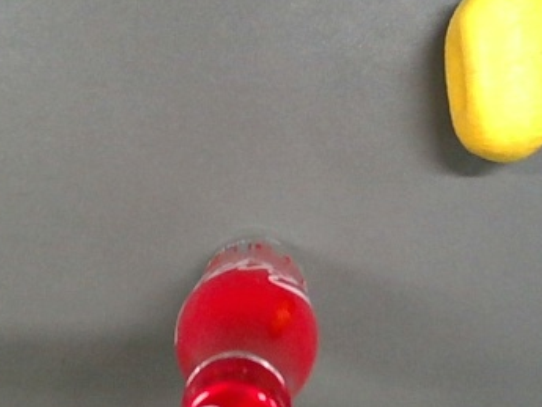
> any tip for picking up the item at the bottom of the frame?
Grip it gently around the body and keep it upright so it doesn't tip over.
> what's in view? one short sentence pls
A red bottle and a rounded yellow object are on a grey surface.
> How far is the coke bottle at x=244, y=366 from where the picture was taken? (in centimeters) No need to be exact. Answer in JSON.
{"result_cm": 17}
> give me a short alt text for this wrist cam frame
Red bottle and yellow object on grey surface
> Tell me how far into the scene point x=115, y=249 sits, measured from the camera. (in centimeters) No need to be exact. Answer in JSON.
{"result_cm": 32}
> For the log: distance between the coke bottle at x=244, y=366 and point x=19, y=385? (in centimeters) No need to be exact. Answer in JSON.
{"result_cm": 21}
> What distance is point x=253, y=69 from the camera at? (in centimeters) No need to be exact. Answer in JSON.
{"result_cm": 32}
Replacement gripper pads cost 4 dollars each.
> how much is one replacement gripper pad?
4 dollars
